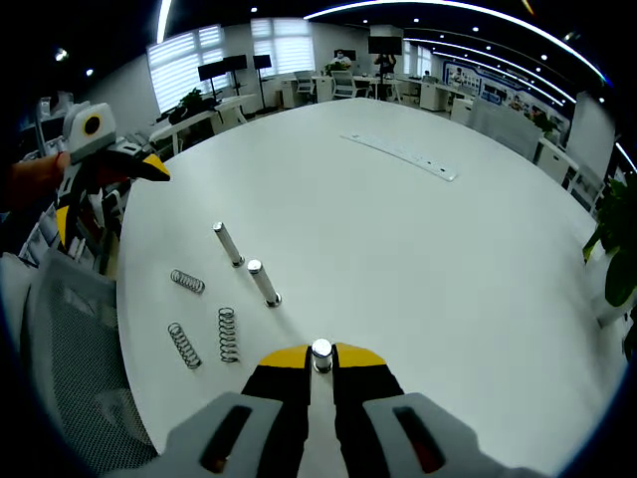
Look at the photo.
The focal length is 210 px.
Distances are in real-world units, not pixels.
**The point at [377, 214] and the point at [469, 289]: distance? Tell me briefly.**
That's roughly 6.0 inches.

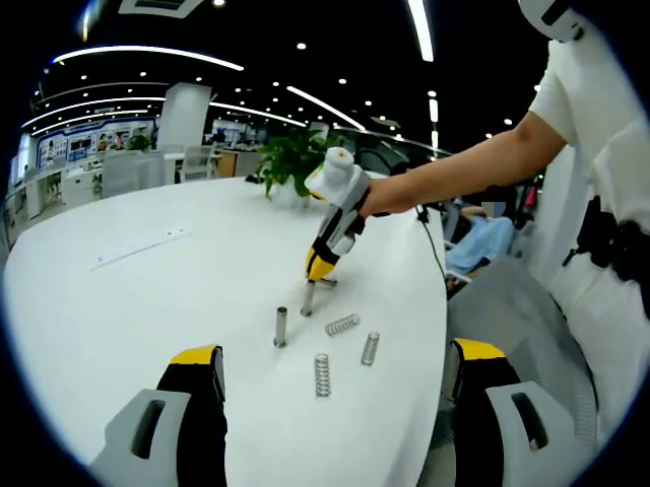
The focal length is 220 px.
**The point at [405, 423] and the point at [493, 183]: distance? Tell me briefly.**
That's roughly 13.0 inches.

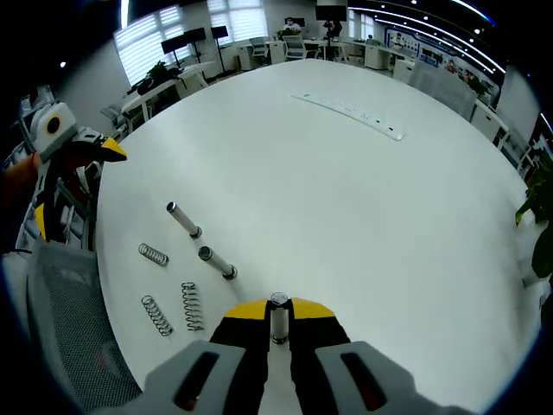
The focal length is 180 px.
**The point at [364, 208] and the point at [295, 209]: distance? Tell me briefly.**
That's roughly 3.3 inches.

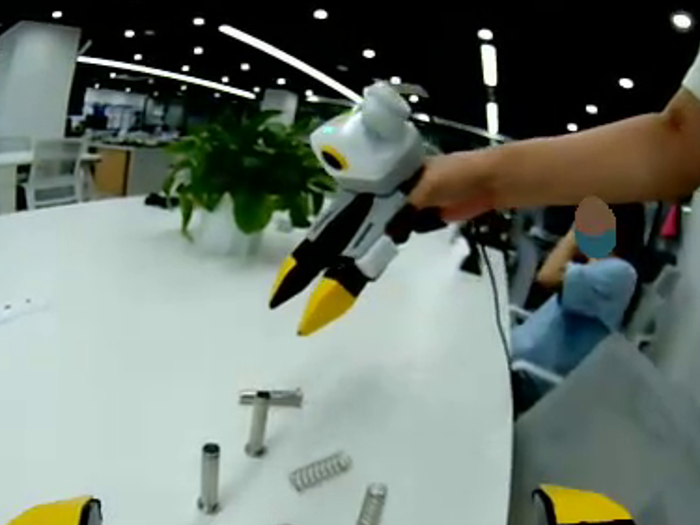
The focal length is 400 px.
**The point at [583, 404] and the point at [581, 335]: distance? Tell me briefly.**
That's roughly 32.6 inches.

